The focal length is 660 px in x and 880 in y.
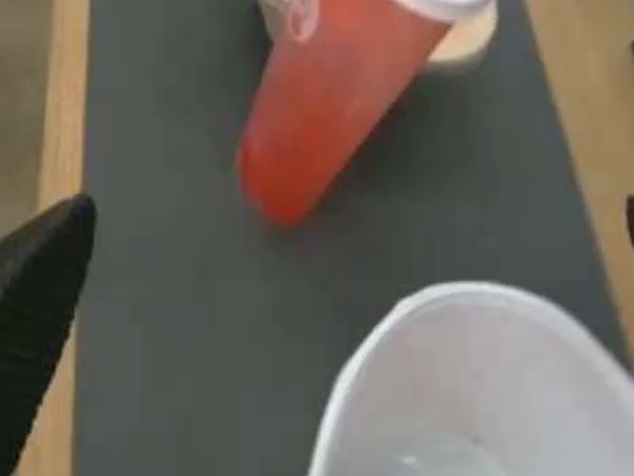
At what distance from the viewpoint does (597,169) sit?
580mm

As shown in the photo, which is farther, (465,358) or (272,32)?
(272,32)

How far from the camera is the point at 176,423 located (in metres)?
0.350

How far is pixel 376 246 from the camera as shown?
444 mm

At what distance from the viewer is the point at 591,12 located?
2.184ft

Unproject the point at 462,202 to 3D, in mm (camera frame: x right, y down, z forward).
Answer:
(108, -20, 494)

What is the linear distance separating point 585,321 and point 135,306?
0.332 meters

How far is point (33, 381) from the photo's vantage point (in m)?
0.103

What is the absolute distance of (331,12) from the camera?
0.291 meters

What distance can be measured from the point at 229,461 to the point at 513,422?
0.542ft

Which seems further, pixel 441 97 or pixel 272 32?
pixel 441 97

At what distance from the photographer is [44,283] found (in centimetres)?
10.4

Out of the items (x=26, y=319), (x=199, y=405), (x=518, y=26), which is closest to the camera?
(x=26, y=319)

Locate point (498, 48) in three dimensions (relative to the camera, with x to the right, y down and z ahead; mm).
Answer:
(159, -126, 576)

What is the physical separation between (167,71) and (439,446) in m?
0.243

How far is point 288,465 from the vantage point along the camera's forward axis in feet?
1.207

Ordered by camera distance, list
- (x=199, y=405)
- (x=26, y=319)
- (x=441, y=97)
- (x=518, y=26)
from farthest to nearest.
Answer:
1. (x=518, y=26)
2. (x=441, y=97)
3. (x=199, y=405)
4. (x=26, y=319)

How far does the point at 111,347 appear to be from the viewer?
13.68 inches

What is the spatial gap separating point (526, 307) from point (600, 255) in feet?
0.716

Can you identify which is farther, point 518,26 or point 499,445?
point 518,26

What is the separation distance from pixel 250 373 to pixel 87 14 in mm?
197

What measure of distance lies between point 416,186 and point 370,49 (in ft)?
0.629

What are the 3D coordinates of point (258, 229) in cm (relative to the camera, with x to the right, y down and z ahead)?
(-3.6, -0.4, 40.8)
